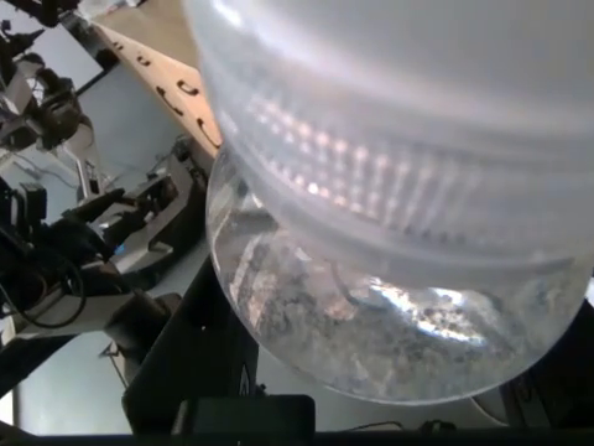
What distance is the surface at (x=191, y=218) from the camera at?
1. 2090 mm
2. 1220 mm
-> 1. 2090 mm
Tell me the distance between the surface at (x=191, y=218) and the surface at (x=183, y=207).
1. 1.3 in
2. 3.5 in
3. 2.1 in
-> 2. 3.5 in
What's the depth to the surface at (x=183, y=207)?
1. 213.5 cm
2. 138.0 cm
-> 1. 213.5 cm
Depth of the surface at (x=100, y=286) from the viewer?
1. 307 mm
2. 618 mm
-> 2. 618 mm
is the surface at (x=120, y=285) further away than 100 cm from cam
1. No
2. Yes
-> 1. No
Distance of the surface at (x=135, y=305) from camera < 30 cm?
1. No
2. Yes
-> 1. No
